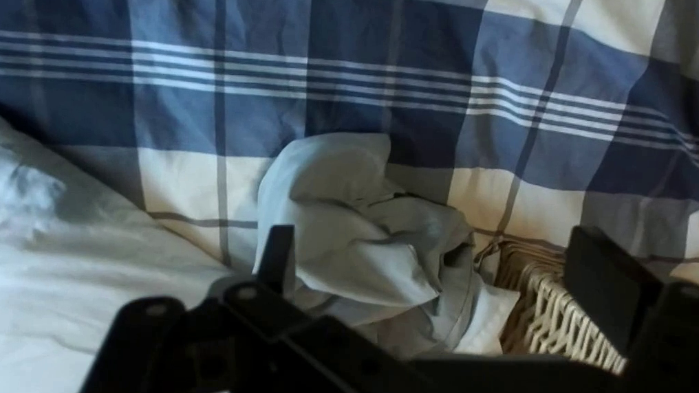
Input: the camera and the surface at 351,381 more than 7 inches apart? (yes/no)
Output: No
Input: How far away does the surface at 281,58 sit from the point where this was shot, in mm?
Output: Around 451 millimetres.
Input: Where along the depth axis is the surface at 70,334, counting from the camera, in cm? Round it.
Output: About 44 centimetres.
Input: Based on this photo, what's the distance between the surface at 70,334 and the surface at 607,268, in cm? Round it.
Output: Around 45 centimetres, point to point.
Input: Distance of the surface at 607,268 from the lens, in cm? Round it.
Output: 14 centimetres.
